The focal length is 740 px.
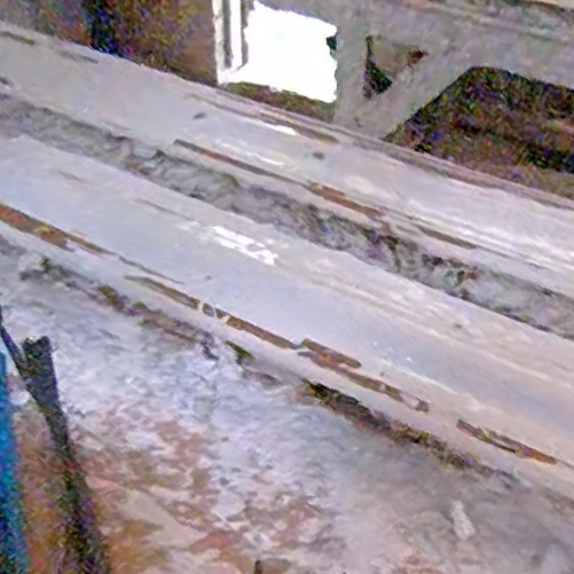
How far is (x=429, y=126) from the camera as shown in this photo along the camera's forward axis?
1.542 m

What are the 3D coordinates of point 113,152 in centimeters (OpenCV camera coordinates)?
(-17.5, -13.5, 77.5)

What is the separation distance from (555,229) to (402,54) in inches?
39.34

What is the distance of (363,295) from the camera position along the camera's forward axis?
0.545m

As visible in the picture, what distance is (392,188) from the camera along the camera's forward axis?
0.677 meters

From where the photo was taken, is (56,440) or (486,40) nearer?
(56,440)

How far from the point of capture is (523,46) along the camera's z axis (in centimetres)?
137.4

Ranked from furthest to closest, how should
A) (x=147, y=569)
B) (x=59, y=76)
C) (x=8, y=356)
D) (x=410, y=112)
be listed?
1. (x=410, y=112)
2. (x=59, y=76)
3. (x=8, y=356)
4. (x=147, y=569)

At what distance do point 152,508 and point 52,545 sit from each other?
0.061m

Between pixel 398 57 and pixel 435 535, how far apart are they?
1.266m

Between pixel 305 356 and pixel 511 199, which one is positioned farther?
pixel 511 199

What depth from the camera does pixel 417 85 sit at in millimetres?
1511

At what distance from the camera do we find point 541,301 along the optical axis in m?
0.573

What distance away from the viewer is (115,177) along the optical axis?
2.418 ft

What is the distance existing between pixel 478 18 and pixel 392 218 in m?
0.912

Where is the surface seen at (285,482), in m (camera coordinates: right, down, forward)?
(0.000, 0.125, 0.465)

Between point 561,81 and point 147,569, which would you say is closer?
point 147,569

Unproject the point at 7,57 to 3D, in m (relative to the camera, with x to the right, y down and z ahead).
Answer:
(-0.357, -0.292, 0.992)

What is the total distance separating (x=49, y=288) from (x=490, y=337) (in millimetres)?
357

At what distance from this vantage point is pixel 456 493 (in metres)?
0.449

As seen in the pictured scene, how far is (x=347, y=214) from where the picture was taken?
66.3cm

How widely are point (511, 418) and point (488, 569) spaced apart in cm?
9.2

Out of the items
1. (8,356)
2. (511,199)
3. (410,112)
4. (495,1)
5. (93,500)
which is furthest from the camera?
(410,112)
